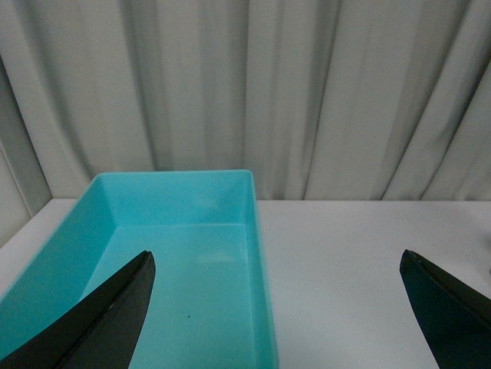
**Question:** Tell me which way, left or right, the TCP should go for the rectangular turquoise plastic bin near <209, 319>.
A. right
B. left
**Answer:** B

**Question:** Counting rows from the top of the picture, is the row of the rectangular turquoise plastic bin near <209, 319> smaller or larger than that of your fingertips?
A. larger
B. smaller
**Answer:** A

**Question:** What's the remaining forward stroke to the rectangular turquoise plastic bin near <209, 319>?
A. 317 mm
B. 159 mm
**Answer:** B

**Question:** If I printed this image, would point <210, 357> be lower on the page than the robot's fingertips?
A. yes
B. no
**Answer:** A

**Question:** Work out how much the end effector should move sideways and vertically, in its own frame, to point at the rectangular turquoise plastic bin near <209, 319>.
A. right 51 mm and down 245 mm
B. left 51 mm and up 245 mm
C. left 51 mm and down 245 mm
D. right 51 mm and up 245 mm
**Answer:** C

